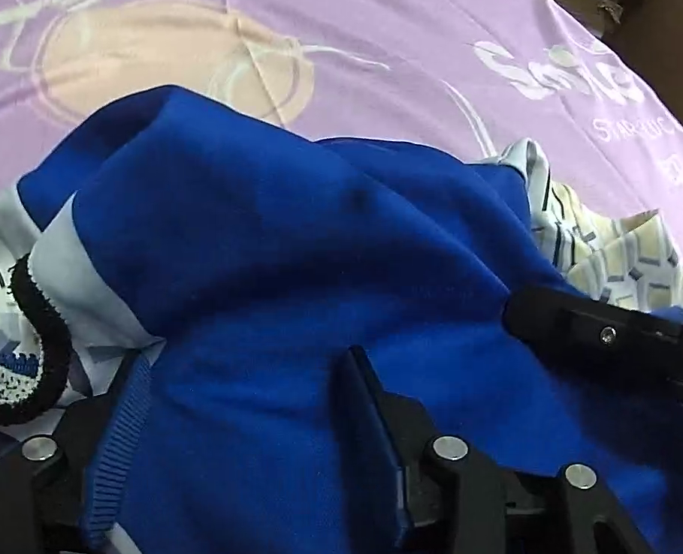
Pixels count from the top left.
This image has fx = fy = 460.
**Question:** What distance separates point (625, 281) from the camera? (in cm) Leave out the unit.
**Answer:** 18.3

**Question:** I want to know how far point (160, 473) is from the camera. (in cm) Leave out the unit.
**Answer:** 8.9

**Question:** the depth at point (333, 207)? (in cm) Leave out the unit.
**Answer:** 10.8

